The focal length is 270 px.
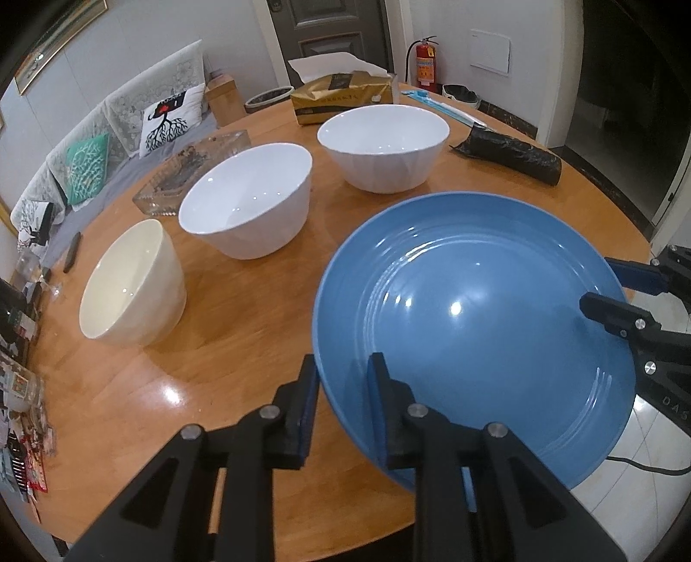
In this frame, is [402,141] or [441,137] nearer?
[441,137]

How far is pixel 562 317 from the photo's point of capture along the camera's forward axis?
0.135 meters

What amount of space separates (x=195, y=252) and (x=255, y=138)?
26.2 centimetres

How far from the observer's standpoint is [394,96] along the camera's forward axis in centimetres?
31.2

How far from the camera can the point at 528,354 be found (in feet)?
0.440

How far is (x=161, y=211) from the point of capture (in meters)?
0.292

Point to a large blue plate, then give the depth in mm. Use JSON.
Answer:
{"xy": [475, 311], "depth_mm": 159}

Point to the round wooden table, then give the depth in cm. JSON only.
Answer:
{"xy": [242, 346], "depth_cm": 18.1}

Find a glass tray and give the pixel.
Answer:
[189,172]

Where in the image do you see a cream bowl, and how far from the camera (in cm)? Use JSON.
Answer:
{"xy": [129, 281], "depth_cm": 20.6}

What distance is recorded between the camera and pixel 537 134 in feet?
3.319

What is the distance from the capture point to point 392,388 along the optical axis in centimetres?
9.2

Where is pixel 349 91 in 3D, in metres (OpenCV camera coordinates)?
(0.007, -0.289, 0.302)

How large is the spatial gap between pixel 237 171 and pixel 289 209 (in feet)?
0.339

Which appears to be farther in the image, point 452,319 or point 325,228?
point 325,228

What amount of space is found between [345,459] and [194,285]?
19.8 cm

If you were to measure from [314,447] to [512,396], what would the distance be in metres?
0.121

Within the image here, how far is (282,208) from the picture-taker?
168mm

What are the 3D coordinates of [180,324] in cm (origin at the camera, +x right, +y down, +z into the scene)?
(-14.5, 2.8, 20.1)

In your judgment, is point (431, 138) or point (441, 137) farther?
point (431, 138)

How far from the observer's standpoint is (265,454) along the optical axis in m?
0.061
